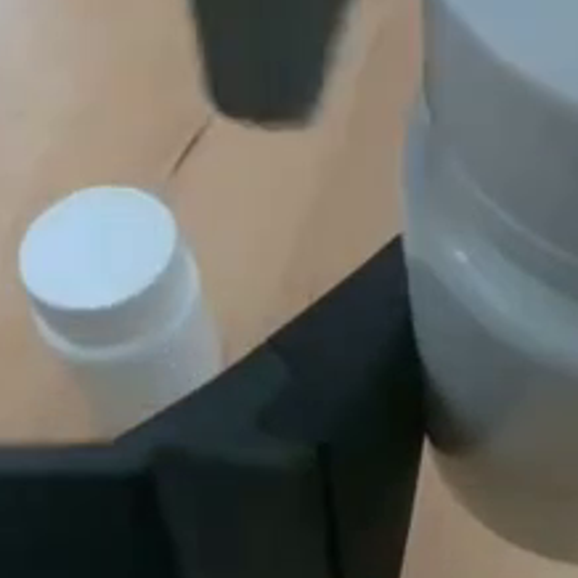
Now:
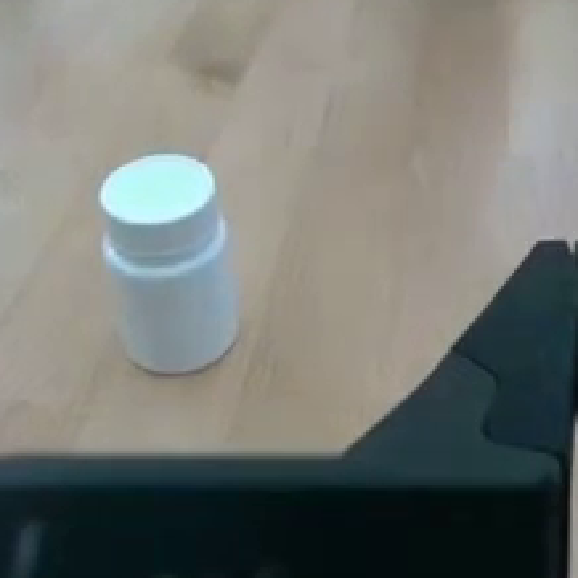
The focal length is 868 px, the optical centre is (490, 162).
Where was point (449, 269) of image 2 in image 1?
hidden
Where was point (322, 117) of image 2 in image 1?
[367, 64]
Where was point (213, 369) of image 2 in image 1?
hidden
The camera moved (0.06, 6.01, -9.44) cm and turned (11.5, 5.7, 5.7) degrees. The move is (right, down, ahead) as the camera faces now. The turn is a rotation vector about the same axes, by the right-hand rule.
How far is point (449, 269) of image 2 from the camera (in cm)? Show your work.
Same point in image 1: hidden, so can't triangulate
Depth ≈ 36.3 cm
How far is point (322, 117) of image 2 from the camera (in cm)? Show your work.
Same point in image 1: (367, 64)
Lens distortion: small
Without the rotation = (367, 64) rotated by (-11.5, -5.7, -5.7) degrees = (277, 256)
Parallax in y = 256 - 117 = 139 px
Pixels from centre = 256 - 162 = 94 px
Depth = (focal length · move down - pixels from centre · move ahead) / parallax = (868 · 6.01 - 94 · (-9.44)) / 139 = (5216.68 - (-887.36)) / 139 = 6104.04 / 139 = 43.9 cm
